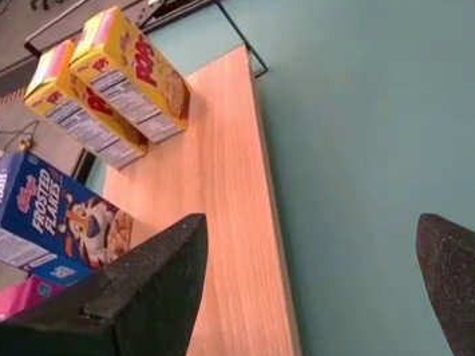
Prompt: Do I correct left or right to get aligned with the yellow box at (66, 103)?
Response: My answer: left.

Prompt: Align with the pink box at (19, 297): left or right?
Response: It's left for the pink box at (19, 297).

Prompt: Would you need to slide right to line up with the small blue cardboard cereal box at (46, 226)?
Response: no

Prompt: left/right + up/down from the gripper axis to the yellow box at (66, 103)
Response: Move the gripper 20.5 cm left and 3.5 cm down.

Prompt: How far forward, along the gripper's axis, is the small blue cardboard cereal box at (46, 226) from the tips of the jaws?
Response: Around 18.9 cm forward.

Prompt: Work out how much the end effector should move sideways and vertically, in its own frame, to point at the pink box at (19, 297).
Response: In the tool frame, pointing the fingers straight at the pink box at (19, 297) calls for a shift of 14.7 cm left and 9.4 cm down.

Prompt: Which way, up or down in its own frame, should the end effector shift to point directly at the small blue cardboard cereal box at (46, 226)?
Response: It's down.

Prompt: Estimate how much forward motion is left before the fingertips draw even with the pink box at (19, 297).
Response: 9.3 cm forward.

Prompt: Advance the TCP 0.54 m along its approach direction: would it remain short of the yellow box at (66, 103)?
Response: no

